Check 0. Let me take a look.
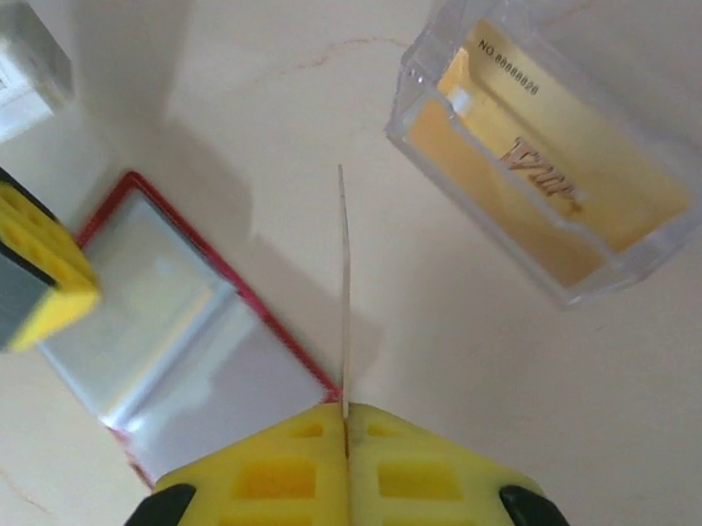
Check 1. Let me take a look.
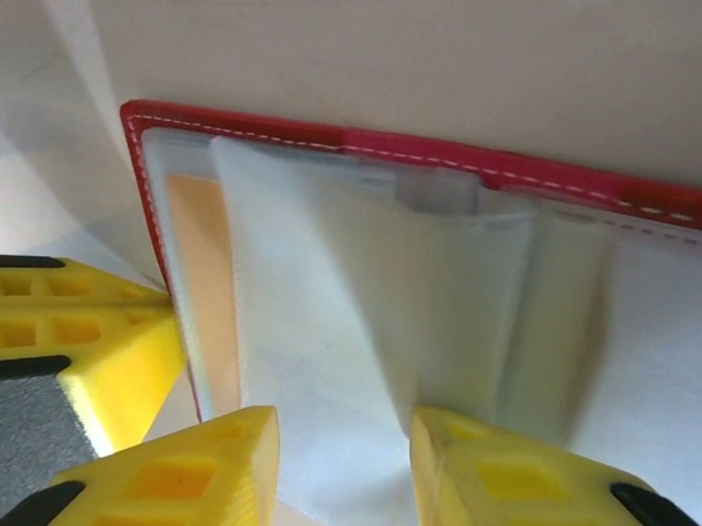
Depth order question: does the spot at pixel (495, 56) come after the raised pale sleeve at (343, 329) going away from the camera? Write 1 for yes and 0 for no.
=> 0
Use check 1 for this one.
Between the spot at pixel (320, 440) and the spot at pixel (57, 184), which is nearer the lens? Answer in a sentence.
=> Comparing the spot at pixel (57, 184) and the spot at pixel (320, 440), the smaller distance from the camera belongs to the spot at pixel (320, 440).
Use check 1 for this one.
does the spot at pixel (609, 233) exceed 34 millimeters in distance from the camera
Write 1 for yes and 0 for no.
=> 1
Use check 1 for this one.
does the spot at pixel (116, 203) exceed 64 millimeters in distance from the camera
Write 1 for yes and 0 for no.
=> 1
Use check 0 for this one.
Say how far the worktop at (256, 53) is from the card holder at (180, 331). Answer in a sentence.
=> The distance separating the worktop at (256, 53) and the card holder at (180, 331) is roughly 131 millimeters.
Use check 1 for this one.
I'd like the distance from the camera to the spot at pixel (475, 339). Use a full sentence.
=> The distance from the camera to the spot at pixel (475, 339) comes out to 81 millimeters.
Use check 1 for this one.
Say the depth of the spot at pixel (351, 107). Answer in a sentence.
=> The z-distance from the camera to the spot at pixel (351, 107) is 81 millimeters.
